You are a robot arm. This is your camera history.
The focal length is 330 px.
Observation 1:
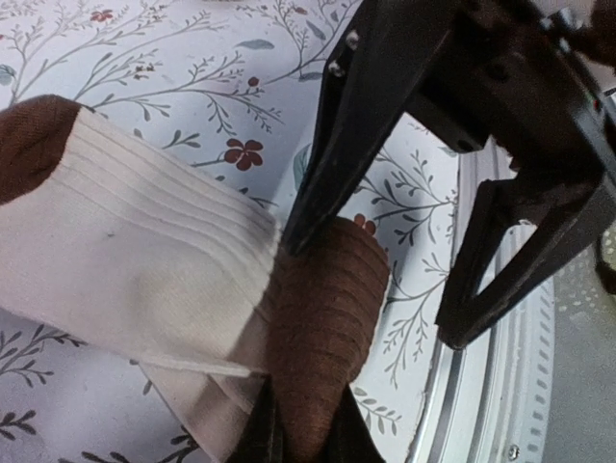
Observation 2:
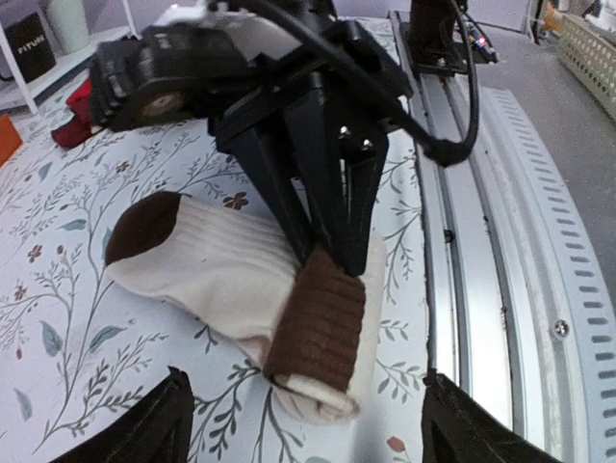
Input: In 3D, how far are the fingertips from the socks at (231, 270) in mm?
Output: 79 mm
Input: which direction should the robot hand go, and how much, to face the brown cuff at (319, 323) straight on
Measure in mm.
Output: Right by 5 mm; up by 4 mm
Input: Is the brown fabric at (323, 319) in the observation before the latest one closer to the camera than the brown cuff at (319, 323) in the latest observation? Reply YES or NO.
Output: YES
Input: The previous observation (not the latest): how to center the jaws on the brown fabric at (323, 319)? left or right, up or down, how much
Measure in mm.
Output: Right by 4 mm; up by 28 mm
